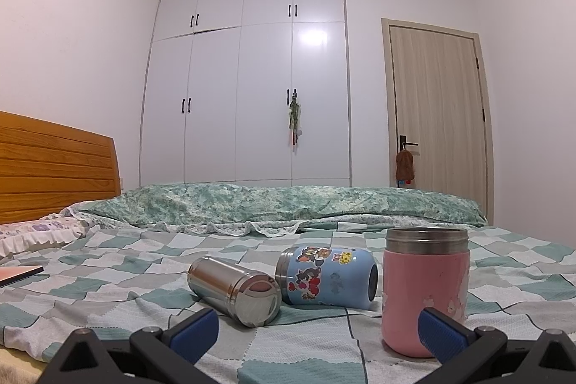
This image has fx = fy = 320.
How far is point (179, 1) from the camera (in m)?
2.109
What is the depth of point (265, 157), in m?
2.297
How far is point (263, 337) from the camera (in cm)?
30.1
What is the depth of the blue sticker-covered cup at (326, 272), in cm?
39.6
